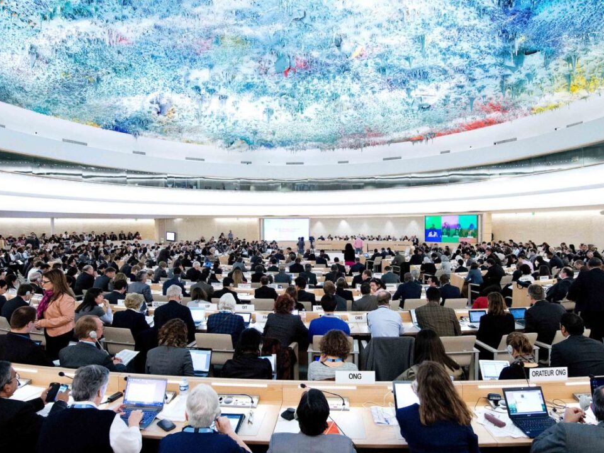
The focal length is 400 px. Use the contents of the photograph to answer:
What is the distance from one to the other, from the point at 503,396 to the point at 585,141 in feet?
45.7

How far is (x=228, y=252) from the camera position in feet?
62.5

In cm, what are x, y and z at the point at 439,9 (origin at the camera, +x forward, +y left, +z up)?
(917, -324, 510)

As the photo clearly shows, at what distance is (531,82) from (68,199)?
19237 mm

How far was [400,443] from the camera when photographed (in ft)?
8.84

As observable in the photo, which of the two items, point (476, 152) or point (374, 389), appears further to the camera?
point (476, 152)

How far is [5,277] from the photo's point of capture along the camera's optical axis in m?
8.38

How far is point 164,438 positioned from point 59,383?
191 cm

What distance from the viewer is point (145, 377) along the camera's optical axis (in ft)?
11.6

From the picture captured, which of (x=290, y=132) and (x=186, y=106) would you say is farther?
(x=290, y=132)

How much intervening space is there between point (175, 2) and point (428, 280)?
940 centimetres

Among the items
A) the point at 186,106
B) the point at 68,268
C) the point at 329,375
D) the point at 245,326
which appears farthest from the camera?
the point at 186,106

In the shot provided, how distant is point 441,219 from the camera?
23.2 metres

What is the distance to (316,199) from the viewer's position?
25.6 m

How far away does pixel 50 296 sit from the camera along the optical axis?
522cm

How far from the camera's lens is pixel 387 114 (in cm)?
1661

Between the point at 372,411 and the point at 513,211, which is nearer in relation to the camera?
the point at 372,411

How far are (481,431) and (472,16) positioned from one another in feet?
31.4

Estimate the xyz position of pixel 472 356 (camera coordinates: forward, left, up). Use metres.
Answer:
(4.84, -2.13, -1.62)

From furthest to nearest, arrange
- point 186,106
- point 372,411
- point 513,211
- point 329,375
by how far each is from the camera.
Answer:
point 513,211 → point 186,106 → point 329,375 → point 372,411

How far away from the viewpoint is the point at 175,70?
12837mm

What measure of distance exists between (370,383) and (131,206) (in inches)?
850

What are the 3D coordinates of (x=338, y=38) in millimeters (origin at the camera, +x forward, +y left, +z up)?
(10607, -1000, 5022)
